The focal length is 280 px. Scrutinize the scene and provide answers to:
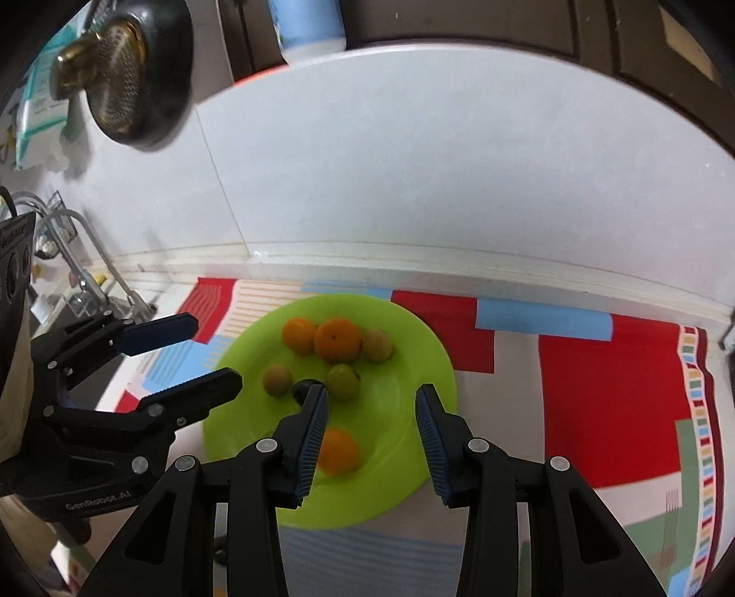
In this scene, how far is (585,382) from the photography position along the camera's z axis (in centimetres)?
19.9

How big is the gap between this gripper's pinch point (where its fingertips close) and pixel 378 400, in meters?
0.097

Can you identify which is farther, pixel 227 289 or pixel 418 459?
pixel 227 289

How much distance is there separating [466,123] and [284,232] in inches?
8.43

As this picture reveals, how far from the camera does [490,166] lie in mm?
185

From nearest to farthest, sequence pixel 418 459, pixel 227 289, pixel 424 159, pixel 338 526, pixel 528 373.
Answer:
pixel 338 526, pixel 418 459, pixel 424 159, pixel 528 373, pixel 227 289

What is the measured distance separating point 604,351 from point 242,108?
1.365ft

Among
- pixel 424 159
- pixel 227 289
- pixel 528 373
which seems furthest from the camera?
pixel 227 289

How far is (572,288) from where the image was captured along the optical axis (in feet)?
0.738

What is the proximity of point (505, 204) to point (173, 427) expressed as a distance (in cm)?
26.6

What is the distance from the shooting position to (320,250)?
298mm

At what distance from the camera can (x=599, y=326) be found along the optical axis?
0.221 meters

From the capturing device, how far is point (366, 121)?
0.183 m

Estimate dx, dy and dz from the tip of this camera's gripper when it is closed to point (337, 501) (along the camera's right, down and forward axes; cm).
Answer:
(-2.4, 8.9, 3.2)

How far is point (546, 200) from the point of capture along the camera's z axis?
0.620 feet

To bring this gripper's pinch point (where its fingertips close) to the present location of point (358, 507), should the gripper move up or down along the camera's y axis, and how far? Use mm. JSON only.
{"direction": "down", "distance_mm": 89}

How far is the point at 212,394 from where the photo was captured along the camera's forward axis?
10.9 centimetres

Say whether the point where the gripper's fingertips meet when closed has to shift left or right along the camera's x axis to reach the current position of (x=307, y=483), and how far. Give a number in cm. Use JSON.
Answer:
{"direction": "left", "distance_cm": 2.1}

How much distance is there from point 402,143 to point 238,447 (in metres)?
0.277

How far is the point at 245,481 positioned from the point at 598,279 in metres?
0.316

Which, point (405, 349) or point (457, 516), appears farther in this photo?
point (405, 349)

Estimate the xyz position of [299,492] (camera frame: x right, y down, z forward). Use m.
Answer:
(-0.021, 0.050, 0.068)

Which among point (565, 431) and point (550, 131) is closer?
point (550, 131)

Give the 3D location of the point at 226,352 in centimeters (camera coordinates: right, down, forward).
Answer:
(-14.5, 3.6, 25.4)

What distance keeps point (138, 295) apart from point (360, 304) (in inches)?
14.74

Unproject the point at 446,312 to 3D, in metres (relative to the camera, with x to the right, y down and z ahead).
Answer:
(0.071, -0.003, 0.264)

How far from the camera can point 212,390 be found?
0.109 m
